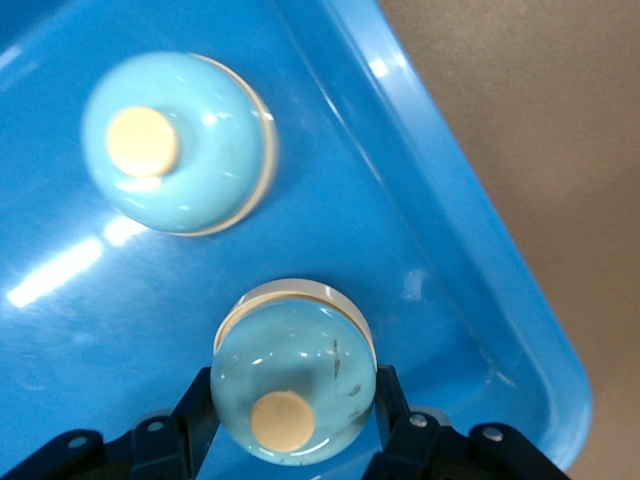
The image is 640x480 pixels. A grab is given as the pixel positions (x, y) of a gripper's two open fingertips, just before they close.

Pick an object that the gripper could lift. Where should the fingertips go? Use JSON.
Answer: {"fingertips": [[180, 259], [208, 24]]}

